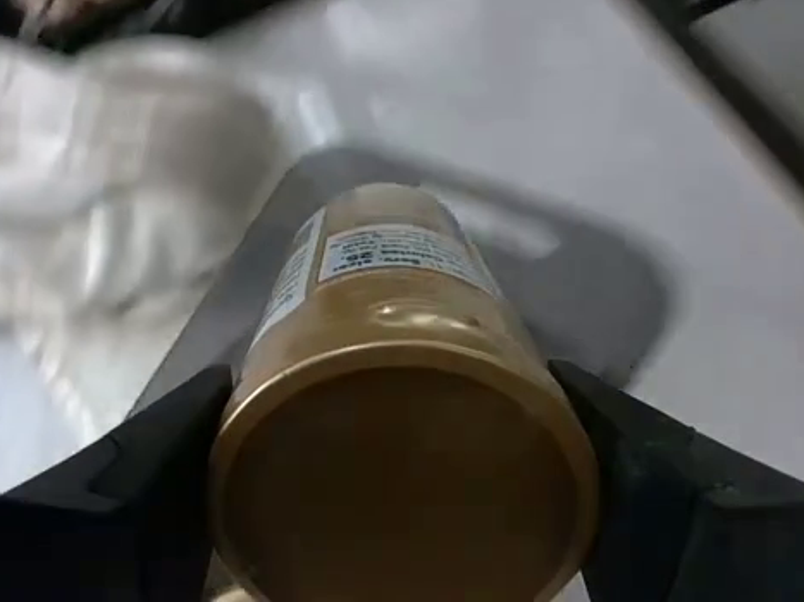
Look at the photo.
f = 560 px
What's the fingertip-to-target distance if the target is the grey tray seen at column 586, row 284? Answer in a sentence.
The distance from the fingertips to the grey tray seen at column 586, row 284 is 17.8 cm.

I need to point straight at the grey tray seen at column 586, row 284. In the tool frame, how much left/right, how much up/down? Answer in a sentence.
Aligning the claw with the grey tray seen at column 586, row 284 in the tool frame takes 10.5 cm to the right and 2.5 cm down.

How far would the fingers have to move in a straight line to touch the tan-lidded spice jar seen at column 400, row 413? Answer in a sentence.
Measured from the fingertips, the tan-lidded spice jar seen at column 400, row 413 is 3.6 cm away.

